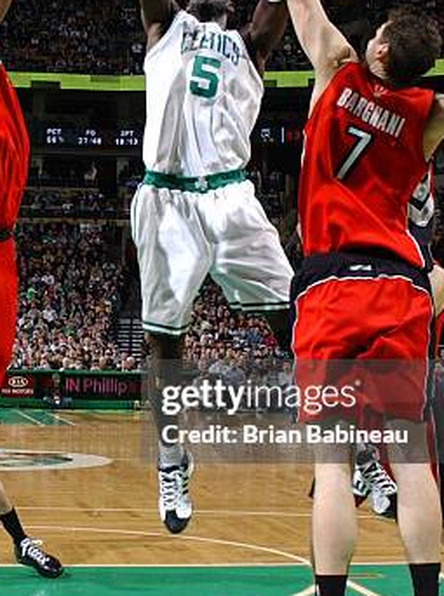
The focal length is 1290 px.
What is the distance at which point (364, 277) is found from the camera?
4.56 meters

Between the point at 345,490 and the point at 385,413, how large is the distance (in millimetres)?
324

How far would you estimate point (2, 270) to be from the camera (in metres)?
4.79

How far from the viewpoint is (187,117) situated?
245 inches

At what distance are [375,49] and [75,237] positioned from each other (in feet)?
98.7

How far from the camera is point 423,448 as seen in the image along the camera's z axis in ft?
15.2

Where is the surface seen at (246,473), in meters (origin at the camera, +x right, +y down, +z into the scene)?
(0.27, 1.99, 14.85)

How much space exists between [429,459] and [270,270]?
1.68m

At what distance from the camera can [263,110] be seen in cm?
3706

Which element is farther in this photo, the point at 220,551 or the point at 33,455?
the point at 33,455

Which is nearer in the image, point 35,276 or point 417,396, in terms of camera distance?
point 417,396

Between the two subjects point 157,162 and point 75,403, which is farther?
point 75,403

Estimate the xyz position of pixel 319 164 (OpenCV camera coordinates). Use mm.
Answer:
(352, -481, 4668)

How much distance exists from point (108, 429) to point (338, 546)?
669 inches

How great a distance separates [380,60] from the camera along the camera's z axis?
15.3 feet

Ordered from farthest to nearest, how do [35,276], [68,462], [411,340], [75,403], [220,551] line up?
[35,276] → [75,403] → [68,462] → [220,551] → [411,340]

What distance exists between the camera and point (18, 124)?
498 cm

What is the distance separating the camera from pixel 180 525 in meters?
6.02

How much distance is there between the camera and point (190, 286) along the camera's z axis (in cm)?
617

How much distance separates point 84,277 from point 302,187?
94.0 feet

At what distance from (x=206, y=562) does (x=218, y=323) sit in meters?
21.9

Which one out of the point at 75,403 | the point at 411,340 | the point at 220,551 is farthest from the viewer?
the point at 75,403

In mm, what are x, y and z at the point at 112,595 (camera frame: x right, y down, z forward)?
(-581, 1566, 6907)
